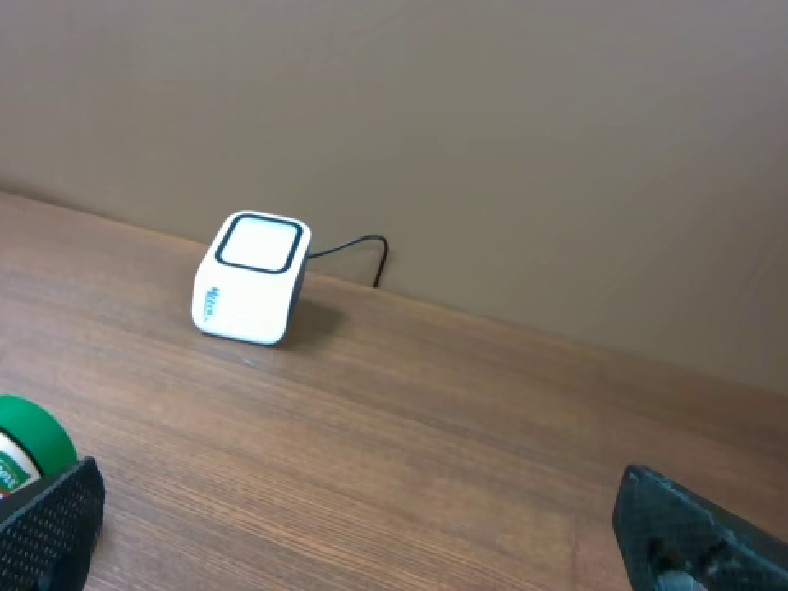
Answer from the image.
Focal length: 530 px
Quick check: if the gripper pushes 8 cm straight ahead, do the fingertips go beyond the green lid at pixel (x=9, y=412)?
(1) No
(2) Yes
1
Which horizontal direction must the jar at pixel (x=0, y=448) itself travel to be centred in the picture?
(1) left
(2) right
2
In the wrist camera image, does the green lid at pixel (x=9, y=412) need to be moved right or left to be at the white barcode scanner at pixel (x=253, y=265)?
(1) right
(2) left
1
